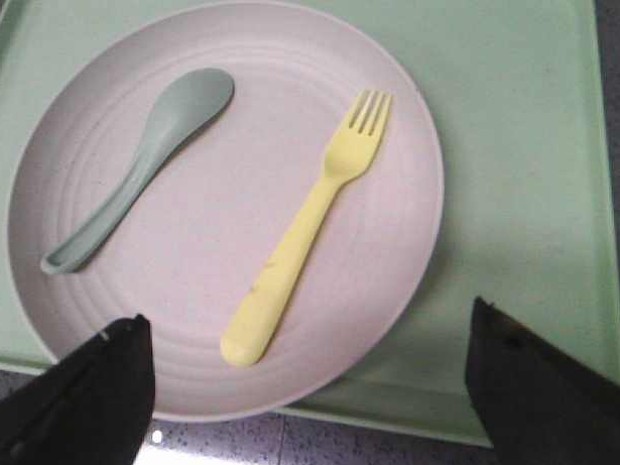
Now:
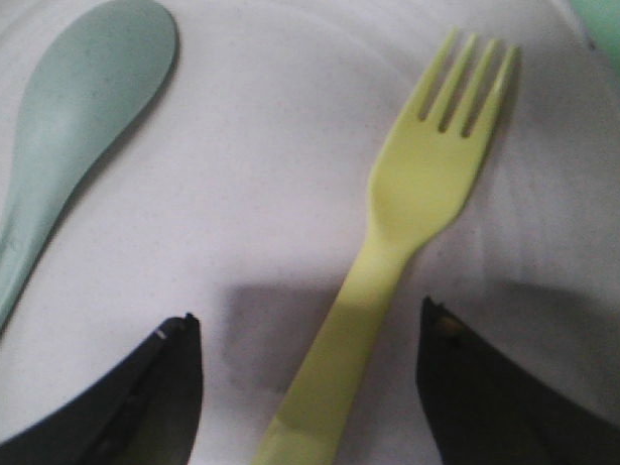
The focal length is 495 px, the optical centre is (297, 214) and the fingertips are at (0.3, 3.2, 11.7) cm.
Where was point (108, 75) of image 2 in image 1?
[199, 96]
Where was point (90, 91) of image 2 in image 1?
[189, 102]
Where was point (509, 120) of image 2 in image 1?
[390, 128]
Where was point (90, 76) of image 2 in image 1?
[191, 95]
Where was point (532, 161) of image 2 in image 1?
[400, 147]
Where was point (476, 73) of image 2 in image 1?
[375, 106]
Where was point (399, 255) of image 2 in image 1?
[335, 183]
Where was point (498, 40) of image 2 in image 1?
[384, 92]
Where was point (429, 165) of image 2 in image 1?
[352, 146]
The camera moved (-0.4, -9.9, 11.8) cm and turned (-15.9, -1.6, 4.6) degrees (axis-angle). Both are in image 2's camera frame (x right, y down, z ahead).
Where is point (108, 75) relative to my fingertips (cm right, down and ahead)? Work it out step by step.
Same point in image 1: (199, 96)
Lens distortion: small
Without the rotation = (199, 96) rotated by (15.9, 1.6, -4.6) degrees = (187, -53)
Disparity in y = -53 − 75 = -128 px
Pixels from centre = -53 − 214 = -267 px
Depth = (focal length × move down − pixels from centre × move ahead) / disparity = (495 × (-9.9) − (-267) × 11.8) / (-128) = (-4900.5 − (-3150.6)) / (-128) = -1749.9 / (-128) = 13.7 cm
Right of the camera = (x − centre x) × depth / focal length = (108 − 297) × 13.7 / 495 = -5.2 cm
Down from the camera = (y − centre y) × depth / focal length = (75 − 214) × 13.7 / 495 = -3.8 cm
From the fingertips = (right, down, depth) − fingertips = (-5.2, -3.8, 13.7) − (0.3, 3.2, 11.7) = (-5.5, -7.0, 2.0) cm
Between the fingers? no
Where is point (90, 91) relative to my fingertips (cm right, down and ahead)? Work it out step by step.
Same point in image 1: (189, 102)
Lens distortion: small
Without the rotation = (189, 102) rotated by (15.9, 1.6, -4.6) degrees = (177, -45)
Disparity in y = -45 − 91 = -136 px
Pixels from centre = -45 − 214 = -259 px
Depth = (focal length × move down − pixels from centre × move ahead) / disparity = (495 × (-9.9) − (-259) × 11.8) / (-136) = (-4900.5 − (-3056.2)) / (-136) = -1844.3 / (-136) = 13.6 cm
Right of the camera = (x − centre x) × depth / focal length = (90 − 297) × 13.6 / 495 = -5.7 cm
Down from the camera = (y − centre y) × depth / focal length = (91 − 214) × 13.6 / 495 = -3.4 cm
From the fingertips = (right, down, depth) − fingertips = (-5.7, -3.4, 13.6) − (0.3, 3.2, 11.7) = (-6.0, -6.6, 1.9) cm
Between the fingers? no
